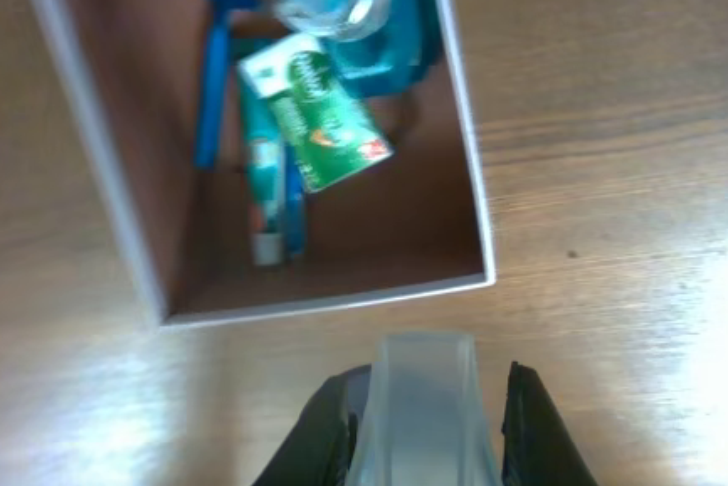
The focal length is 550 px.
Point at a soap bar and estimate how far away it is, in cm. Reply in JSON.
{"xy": [328, 130], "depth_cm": 31.7}
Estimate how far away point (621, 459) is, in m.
0.387
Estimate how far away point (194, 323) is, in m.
0.301
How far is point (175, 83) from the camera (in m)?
0.359
